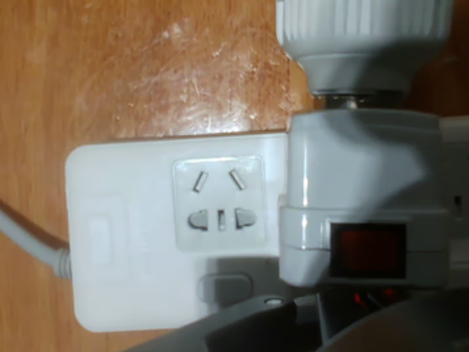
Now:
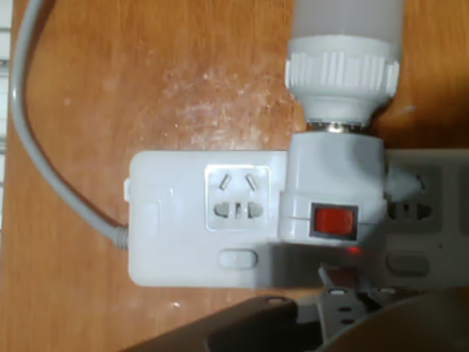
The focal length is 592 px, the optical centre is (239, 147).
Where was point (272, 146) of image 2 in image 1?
[264, 124]
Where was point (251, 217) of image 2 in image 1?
[240, 228]
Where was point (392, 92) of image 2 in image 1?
[445, 38]
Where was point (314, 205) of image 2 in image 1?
[335, 227]
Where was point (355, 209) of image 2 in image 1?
[401, 230]
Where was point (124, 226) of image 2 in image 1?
[67, 249]
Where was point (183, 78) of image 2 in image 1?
[135, 38]
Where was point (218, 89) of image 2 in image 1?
[185, 51]
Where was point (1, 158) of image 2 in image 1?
out of view
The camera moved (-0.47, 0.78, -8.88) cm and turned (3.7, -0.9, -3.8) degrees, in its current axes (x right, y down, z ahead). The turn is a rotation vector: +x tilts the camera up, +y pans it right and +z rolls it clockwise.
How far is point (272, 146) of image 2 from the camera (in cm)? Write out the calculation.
Match in image 1: (264, 124)
Lens distortion: small
With the camera's turn undone = (264, 124) rotated by (-3.7, 0.9, 3.8) degrees = (274, 164)
Shift in y = 164 - 146 = 18 px
Pixels from centre = 164 - 147 = 17 px
Depth = (focal length * move down - pixels from centre * move ahead) / shift = (592 * 0.78 - 17 * (-8.88)) / 18 = (461.76 - (-150.96)) / 18 = 612.72 / 18 = 34.0 cm
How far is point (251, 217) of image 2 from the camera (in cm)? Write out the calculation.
Match in image 1: (240, 228)
Lens distortion: small
With the camera's turn undone = (240, 228) rotated by (-3.7, 0.9, 3.8) degrees = (243, 268)
Shift in y = 268 - 217 = 51 px
Pixels from centre = 268 - 147 = 121 px
Depth = (focal length * move down - pixels from centre * move ahead) / shift = (592 * 0.78 - 121 * (-8.88)) / 51 = (461.76 - (-1074.48)) / 51 = 1536.24 / 51 = 30.1 cm
